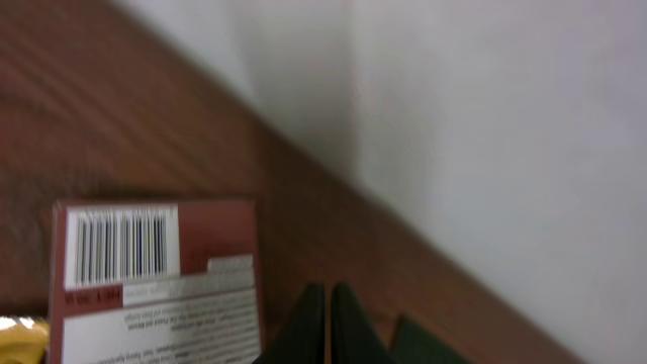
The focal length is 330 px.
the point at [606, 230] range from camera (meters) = 0.201
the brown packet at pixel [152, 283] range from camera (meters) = 0.132
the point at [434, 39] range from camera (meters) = 0.153
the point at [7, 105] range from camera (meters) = 0.141
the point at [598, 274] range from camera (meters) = 0.233
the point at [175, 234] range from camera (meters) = 0.142
